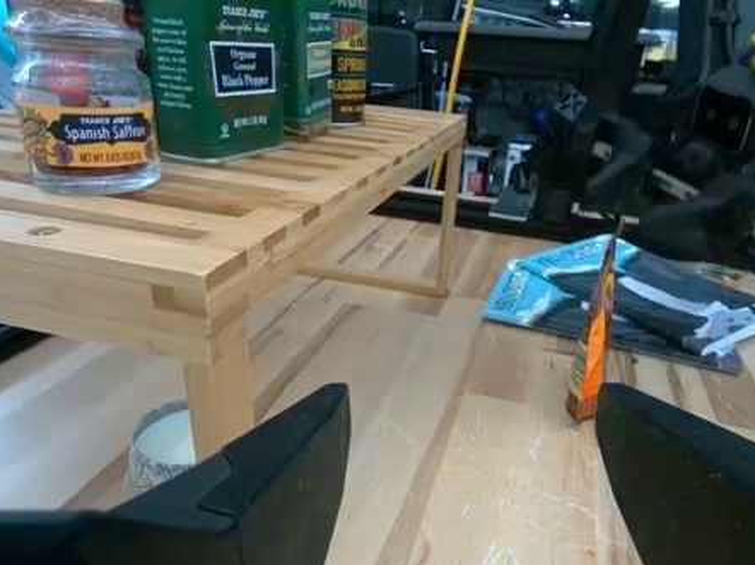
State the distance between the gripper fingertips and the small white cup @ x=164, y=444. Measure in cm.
24.1
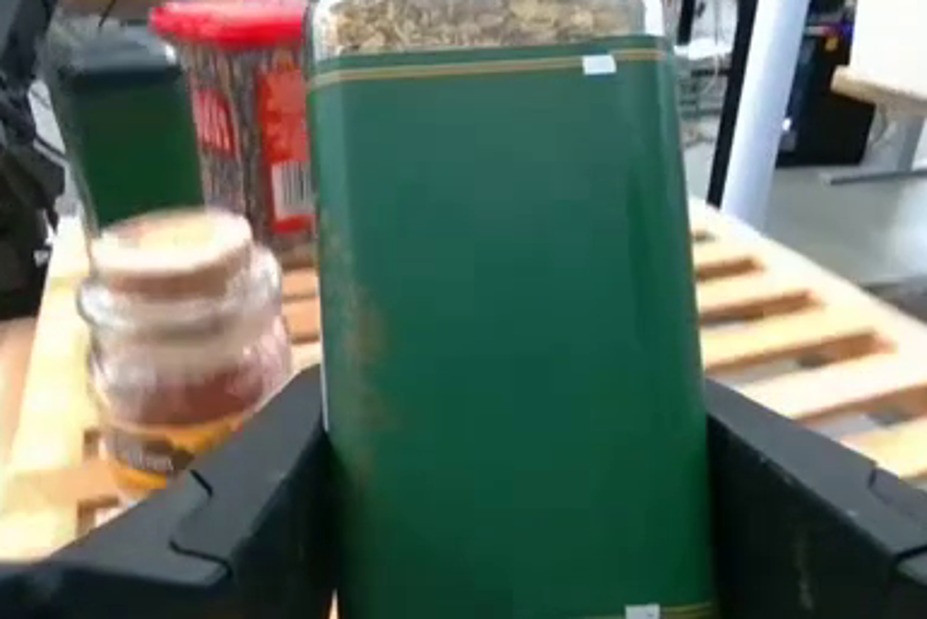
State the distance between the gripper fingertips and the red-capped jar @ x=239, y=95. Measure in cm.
17.4
